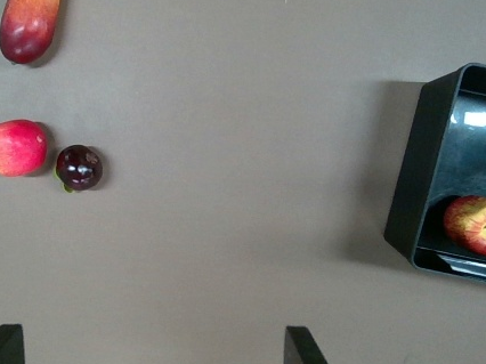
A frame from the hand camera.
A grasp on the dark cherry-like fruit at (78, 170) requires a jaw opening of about 0.060 m.
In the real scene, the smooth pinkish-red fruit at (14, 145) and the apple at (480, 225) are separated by 0.585 m, point to point.
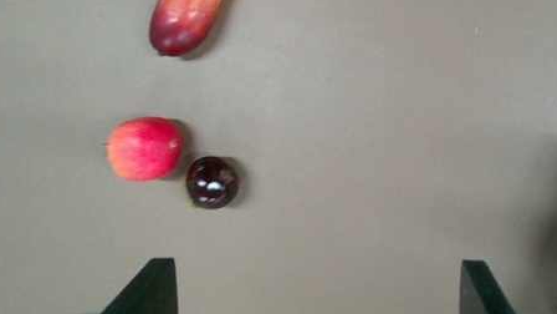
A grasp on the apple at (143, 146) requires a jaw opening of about 0.078 m.
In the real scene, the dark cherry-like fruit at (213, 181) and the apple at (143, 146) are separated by 0.084 m, point to point.
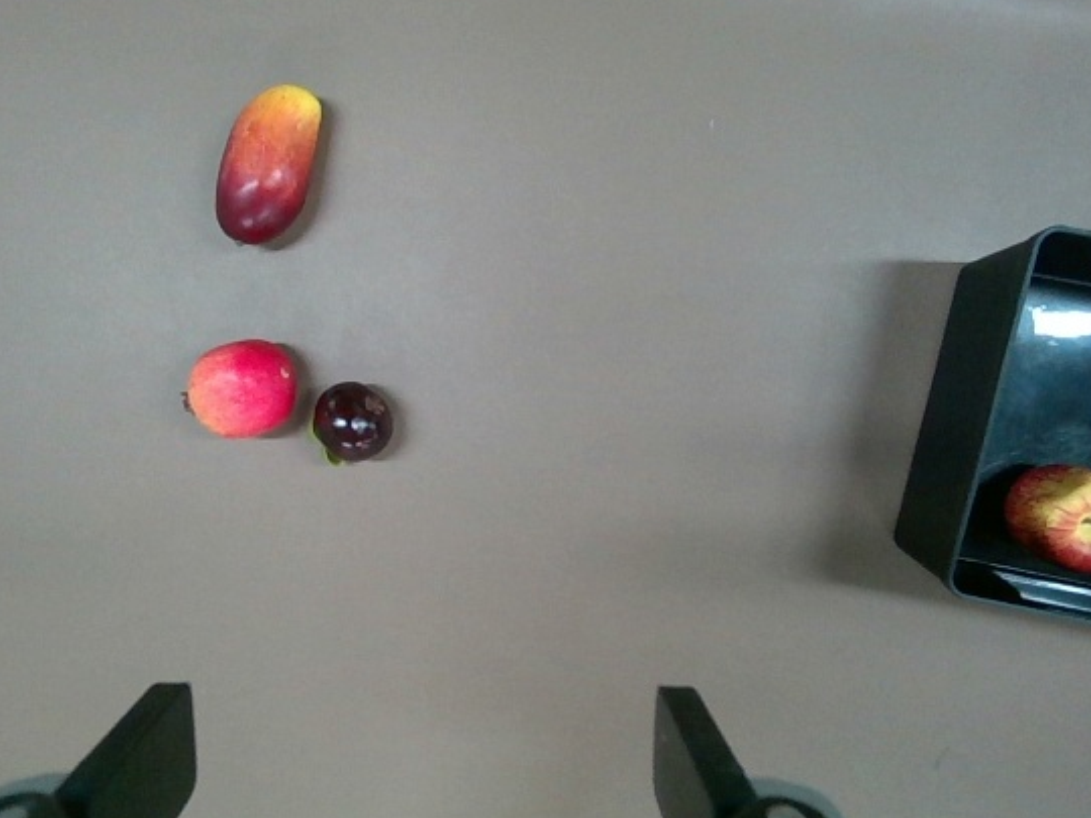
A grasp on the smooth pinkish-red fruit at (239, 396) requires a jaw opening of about 0.077 m.
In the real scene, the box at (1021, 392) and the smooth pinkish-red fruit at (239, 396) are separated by 0.581 m, point to point.
